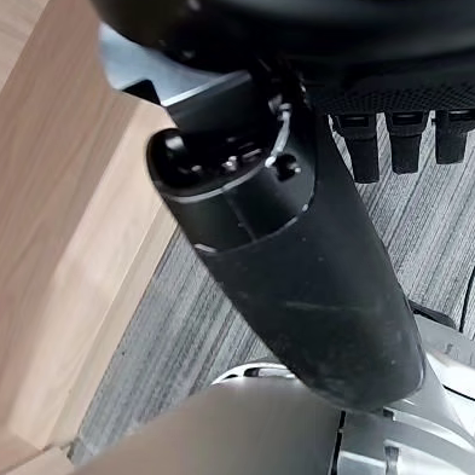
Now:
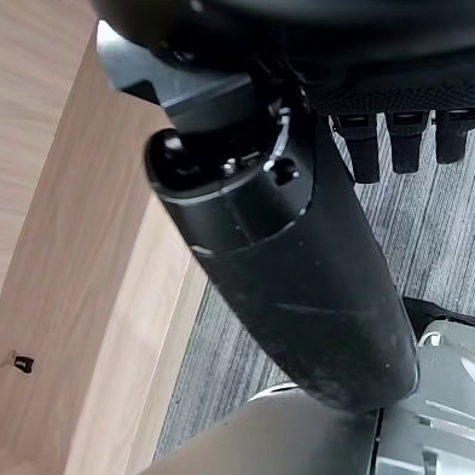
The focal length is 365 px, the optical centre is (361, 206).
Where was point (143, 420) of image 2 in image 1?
[84, 368]
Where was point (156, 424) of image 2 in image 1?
[98, 374]
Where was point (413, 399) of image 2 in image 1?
hidden
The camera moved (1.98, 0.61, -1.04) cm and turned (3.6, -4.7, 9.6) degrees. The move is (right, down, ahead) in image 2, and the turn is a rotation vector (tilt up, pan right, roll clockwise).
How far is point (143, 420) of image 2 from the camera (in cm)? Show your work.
Same point in image 1: (84, 368)
Lens distortion: small
Corrected for the turn = (84, 368) rotated by (-3.6, 4.7, -9.6) degrees = (152, 428)
Disparity in x = 152 - 143 = 9 px, too small to triangulate
Estimated depth ≈ 56.2 cm
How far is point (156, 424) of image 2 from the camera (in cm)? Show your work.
Same point in image 1: (98, 374)
Lens distortion: small
Corrected for the turn = (98, 374) rotated by (-3.6, 4.7, -9.6) degrees = (165, 432)
Disparity in x = 165 - 156 = 9 px, too small to triangulate
Estimated depth ≈ 57.7 cm
